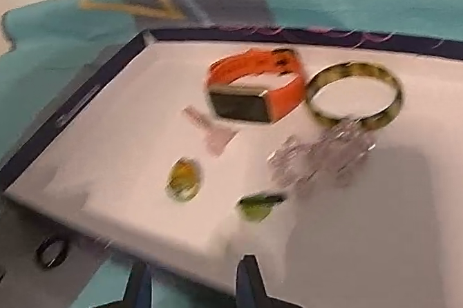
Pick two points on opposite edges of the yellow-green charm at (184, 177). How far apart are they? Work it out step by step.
True span ≈ 2.4 cm
Endpoints: (178, 200), (190, 159)
Span in the image = √((190 - 178)² + (200 - 159)²) = 43 px
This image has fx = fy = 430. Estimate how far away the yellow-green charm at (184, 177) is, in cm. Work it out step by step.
Depth = focal length · true span / span in the image = 430 · 2.4 / 43 = 24.0 cm
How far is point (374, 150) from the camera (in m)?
0.21
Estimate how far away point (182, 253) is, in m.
0.21
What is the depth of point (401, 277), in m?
0.16
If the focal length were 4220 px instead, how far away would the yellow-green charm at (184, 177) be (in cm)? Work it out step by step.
Depth = focal length · true span / span in the image = 4220 · 2.4 / 43 = 235.5 cm
